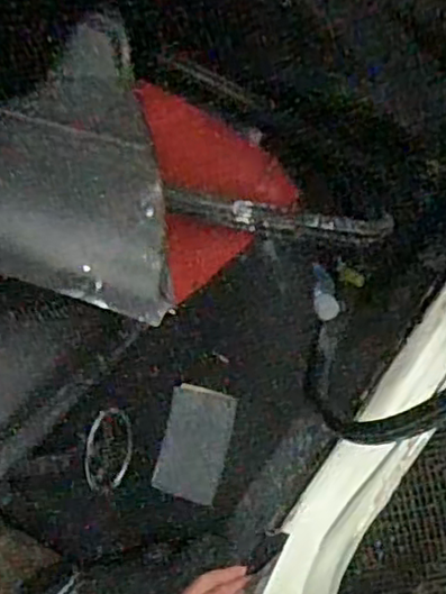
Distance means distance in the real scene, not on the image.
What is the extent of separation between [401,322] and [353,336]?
2.63 inches

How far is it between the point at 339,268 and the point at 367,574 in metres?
0.553

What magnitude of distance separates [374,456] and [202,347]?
0.317m

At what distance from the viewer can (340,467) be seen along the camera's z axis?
915 mm

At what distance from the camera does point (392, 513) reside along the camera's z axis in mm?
1219

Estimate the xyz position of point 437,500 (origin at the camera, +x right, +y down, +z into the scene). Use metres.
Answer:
(0.379, 0.356, 1.231)

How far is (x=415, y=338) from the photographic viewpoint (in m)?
0.974

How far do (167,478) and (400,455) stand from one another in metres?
0.382

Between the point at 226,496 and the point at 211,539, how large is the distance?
0.166ft

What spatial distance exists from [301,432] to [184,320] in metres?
0.214

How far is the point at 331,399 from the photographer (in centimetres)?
91.5

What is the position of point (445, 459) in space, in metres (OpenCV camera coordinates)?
(0.391, 0.285, 1.242)

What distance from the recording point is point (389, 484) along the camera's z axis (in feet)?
3.226

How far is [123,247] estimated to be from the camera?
1.758 feet

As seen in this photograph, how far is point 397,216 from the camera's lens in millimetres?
969

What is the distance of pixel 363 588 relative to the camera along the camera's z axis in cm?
116.9

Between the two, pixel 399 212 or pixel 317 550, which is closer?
pixel 317 550

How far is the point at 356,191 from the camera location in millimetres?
968

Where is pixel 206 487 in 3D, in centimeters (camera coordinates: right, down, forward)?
(-1.8, 20.0, 74.3)
